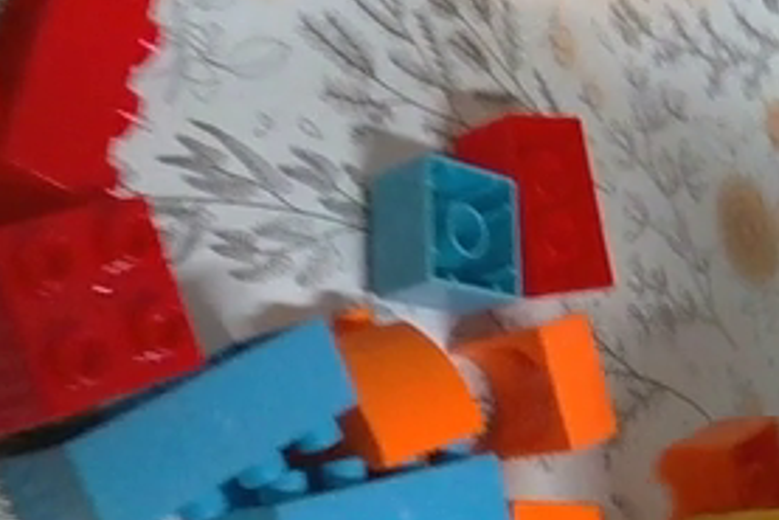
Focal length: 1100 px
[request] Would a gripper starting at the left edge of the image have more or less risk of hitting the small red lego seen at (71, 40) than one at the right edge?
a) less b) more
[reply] b
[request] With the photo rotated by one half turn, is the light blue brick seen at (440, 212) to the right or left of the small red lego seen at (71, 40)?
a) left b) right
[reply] a
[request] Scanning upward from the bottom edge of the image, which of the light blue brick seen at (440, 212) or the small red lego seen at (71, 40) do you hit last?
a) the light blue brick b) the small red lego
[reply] b
